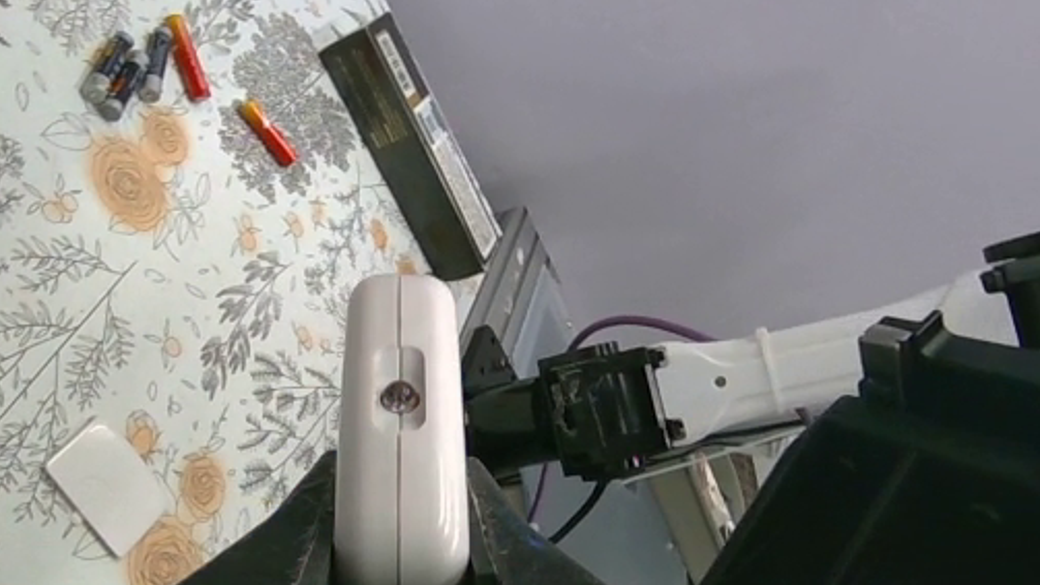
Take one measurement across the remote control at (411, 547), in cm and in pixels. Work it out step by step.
Physical size ≈ 1.6 cm
Edge pixels: (333, 547), (470, 547)
Size in pixels = 470 - 333 = 137 px
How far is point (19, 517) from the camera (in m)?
0.287
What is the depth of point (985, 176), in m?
0.663
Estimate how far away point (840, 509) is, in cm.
17.5
